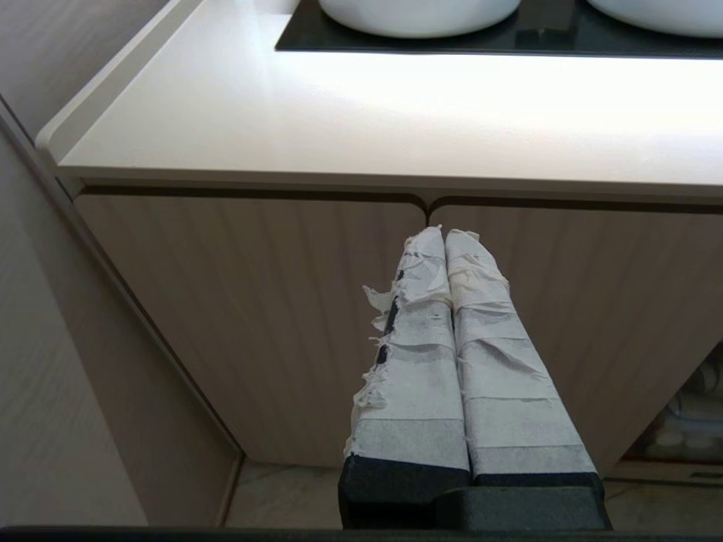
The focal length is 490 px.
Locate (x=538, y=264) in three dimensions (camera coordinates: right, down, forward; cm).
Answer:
(21.3, -0.8, 58.0)

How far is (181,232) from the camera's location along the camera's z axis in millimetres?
617

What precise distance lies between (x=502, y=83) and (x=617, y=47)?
202 millimetres

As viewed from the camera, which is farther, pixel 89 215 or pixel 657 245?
pixel 89 215

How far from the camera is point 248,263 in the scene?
646mm

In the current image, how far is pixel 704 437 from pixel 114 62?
4.225 feet

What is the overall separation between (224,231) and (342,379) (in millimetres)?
366

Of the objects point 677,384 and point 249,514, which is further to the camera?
point 249,514

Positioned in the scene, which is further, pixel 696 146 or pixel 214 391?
pixel 214 391

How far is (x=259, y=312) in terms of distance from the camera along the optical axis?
0.731 m

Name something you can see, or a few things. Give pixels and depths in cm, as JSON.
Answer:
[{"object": "cabinet", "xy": [260, 300], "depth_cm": 70.6}]

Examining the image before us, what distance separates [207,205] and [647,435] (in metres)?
1.063

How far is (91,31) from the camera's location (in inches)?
27.49

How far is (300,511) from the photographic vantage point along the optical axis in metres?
1.193

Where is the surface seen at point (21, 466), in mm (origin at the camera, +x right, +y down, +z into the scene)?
(-407, 236, 631)

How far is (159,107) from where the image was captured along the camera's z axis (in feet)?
2.086

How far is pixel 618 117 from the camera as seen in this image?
1.844 ft

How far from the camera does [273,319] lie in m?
0.741
